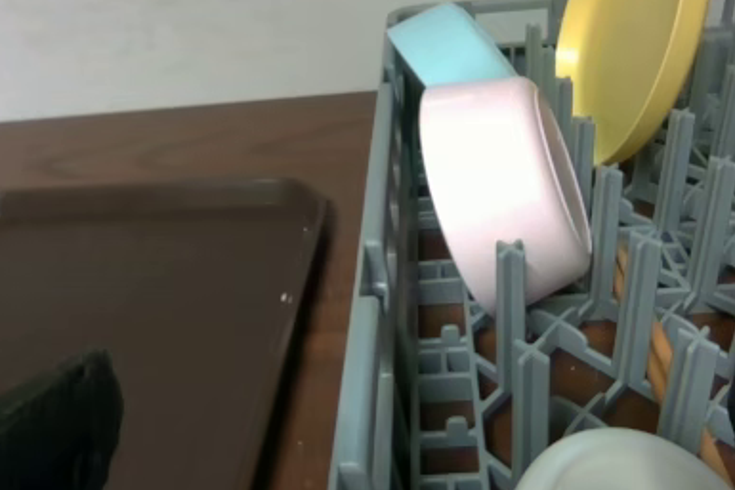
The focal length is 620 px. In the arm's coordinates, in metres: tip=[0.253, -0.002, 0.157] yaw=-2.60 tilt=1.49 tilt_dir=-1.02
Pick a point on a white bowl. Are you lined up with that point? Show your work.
White bowl: at (501, 176)
Where the gripper would land, going straight down: below the image
Offset right in the image ≈ 0.029 m
Offset up in the image ≈ 0.159 m
Image right, in the arm's axes = (cos(yaw), sin(yaw)) = (cos(-2.60), sin(-2.60)) = (-0.857, -0.516)
Image up, in the arm's axes = (-sin(yaw), cos(yaw)) = (0.516, -0.857)
Move = offset right × image right + offset up × image up = 0.029 × (-0.857, -0.516) + 0.159 × (0.516, -0.857) = (0.057, -0.151) m
Target = tip + move = (0.253, -0.002) + (0.057, -0.151) = (0.310, -0.153) m
Length of the move = √(0.057² + (-0.151)²) = 0.161 m
Lined up (within 0.02 m)? 0.161 ≥ 0.02, so no
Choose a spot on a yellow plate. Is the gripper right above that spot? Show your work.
Yellow plate: at (636, 6)
Where the gripper would land, going straight down: below the image
Offset right in the image ≈ 0.137 m
Offset up in the image ≈ 0.339 m
Image right, in the arm's axes = (cos(yaw), sin(yaw)) = (cos(-2.60), sin(-2.60)) = (-0.857, -0.516)
Image up, in the arm's axes = (-sin(yaw), cos(yaw)) = (0.516, -0.857)
Move = offset right × image right + offset up × image up = 0.137 × (-0.857, -0.516) + 0.339 × (0.516, -0.857) = (0.058, -0.361) m
Target = tip + move = (0.253, -0.002) + (0.058, -0.361) = (0.311, -0.363) m
Length of the move = √(0.058² + (-0.361)²) = 0.366 m
Lined up (within 0.02 m)? 0.366 ≥ 0.02, so no
